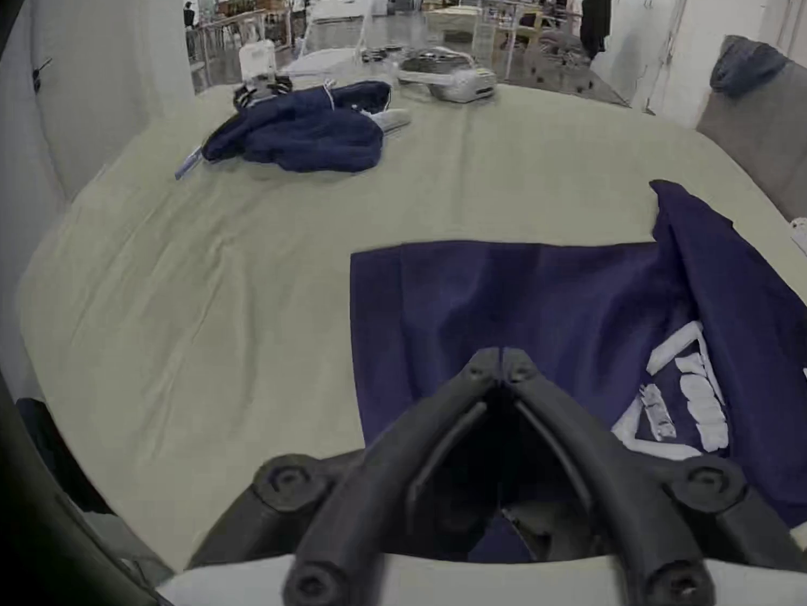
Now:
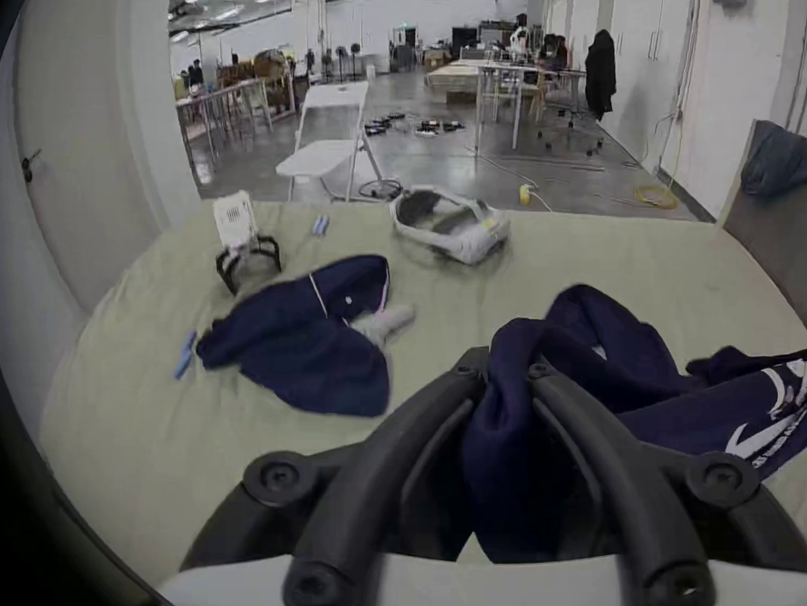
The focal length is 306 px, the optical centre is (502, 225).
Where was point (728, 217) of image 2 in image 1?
[700, 119]
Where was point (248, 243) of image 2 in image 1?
[267, 75]
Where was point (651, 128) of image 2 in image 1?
[641, 70]
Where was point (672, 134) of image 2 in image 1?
[660, 77]
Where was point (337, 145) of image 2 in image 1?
[342, 51]
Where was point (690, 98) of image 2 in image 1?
[679, 42]
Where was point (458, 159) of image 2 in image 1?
hidden
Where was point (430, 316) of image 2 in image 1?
[423, 123]
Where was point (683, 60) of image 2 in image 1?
[676, 9]
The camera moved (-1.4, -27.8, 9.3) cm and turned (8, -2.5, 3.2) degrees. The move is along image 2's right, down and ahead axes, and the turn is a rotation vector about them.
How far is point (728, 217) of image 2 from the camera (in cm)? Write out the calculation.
Match in image 1: (700, 119)
Lens distortion: too large to triangulate
Depth by eye ≈ 86.5 cm
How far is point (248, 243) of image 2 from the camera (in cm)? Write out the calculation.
Match in image 1: (267, 75)
Lens distortion: too large to triangulate
Depth by eye ≈ 51.6 cm
